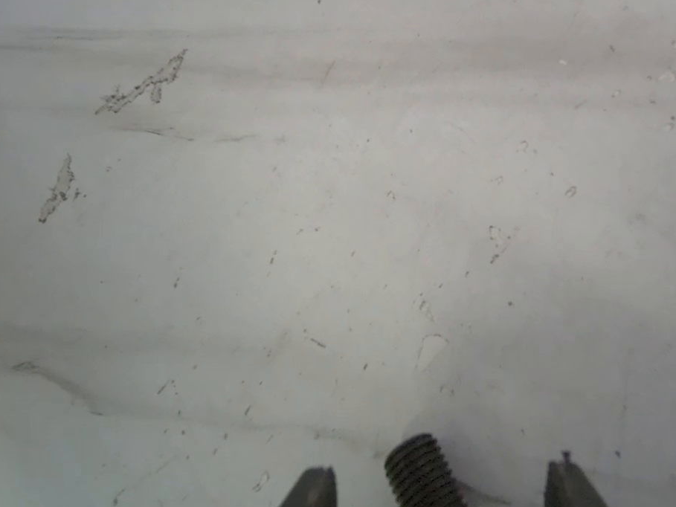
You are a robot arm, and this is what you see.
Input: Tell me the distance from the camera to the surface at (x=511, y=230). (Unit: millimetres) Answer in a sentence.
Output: The depth of the surface at (x=511, y=230) is 146 mm.
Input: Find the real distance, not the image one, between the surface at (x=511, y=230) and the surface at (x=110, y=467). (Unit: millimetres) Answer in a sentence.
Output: The actual distance between the surface at (x=511, y=230) and the surface at (x=110, y=467) is close to 148 mm.
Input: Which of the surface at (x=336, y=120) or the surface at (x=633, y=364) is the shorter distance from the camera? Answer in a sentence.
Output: Comparing the surface at (x=336, y=120) and the surface at (x=633, y=364), the smaller distance from the camera belongs to the surface at (x=633, y=364).
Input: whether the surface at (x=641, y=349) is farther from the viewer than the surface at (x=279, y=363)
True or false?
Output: false
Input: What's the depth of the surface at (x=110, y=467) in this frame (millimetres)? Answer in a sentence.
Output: From the lens, the surface at (x=110, y=467) is about 188 mm away.
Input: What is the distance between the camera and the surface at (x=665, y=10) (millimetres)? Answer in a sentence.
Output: From the lens, the surface at (x=665, y=10) is about 140 mm away.
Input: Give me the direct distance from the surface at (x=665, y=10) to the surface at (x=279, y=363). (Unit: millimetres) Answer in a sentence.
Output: The segment joining the surface at (x=665, y=10) and the surface at (x=279, y=363) has a length of 164 mm.
